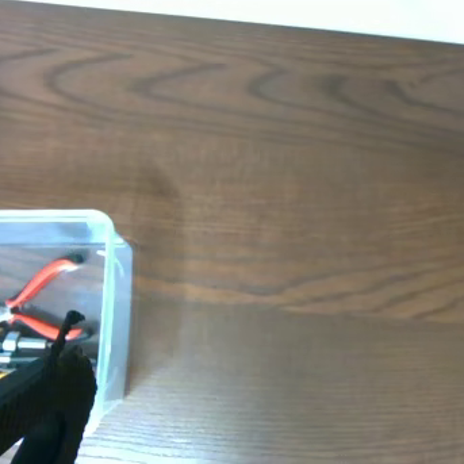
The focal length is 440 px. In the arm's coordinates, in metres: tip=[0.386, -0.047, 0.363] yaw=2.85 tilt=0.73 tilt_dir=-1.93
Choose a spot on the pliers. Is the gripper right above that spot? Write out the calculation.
Pliers: at (7, 313)
Spot straight below the gripper: (278, 358)
Gap right in the image ~ -0.271 m
Gap up in the image ~ 0.039 m
Image right, in the arm's axes = (cos(yaw), sin(yaw)) = (cos(2.85), sin(2.85)) = (-0.958, 0.287)
Image up, in the arm's axes = (-sin(yaw), cos(yaw)) = (-0.287, -0.958)
Move = gap right * image right + gap up * image up = -0.271 * (-0.958, 0.287) + 0.039 * (-0.287, -0.958) = (0.248, -0.115) m
Target = tip + move = (0.386, -0.047) + (0.248, -0.115) = (0.634, -0.162) m
Length of the move = sqrt(0.248**2 + (-0.115)**2) = 0.273 m
Lined up (within 0.02 m)? 0.273 >= 0.02, so no
